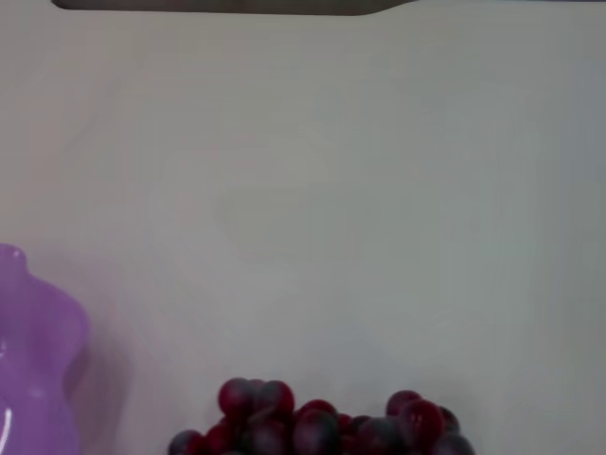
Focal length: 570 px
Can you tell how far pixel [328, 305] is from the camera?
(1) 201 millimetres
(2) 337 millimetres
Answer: (2)
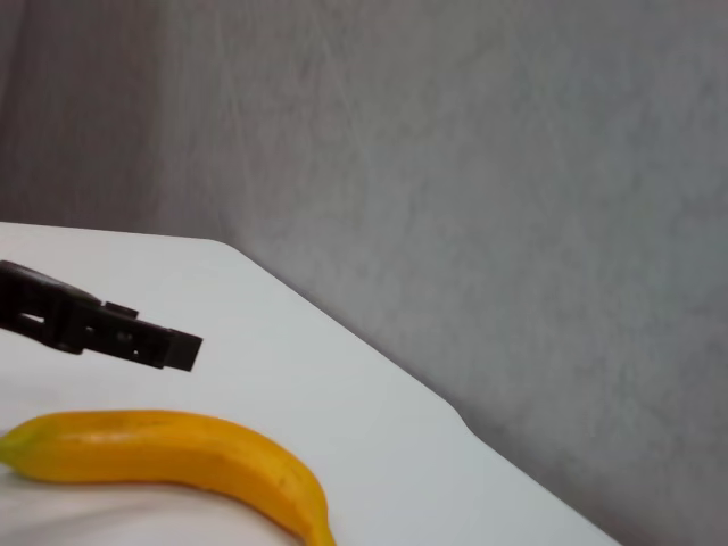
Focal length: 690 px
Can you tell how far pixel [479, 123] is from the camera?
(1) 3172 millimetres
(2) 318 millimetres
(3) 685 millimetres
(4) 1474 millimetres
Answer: (3)
